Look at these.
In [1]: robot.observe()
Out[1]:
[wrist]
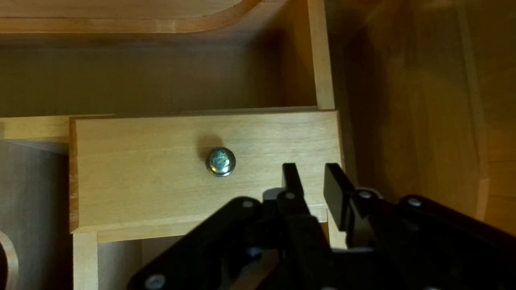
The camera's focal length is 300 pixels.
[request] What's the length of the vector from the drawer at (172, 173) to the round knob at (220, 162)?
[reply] 1.6 in
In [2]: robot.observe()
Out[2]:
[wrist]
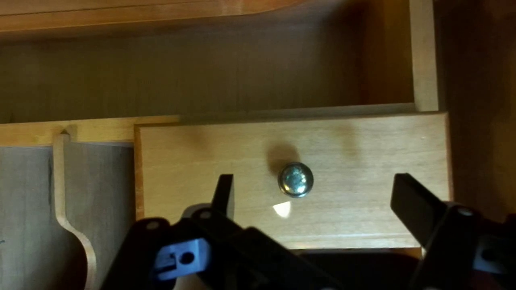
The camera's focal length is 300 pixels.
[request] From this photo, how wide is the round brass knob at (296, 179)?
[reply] 0.9 in
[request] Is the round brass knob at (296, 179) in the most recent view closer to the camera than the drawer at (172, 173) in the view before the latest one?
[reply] Yes
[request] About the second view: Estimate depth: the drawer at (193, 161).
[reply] 8.3 in
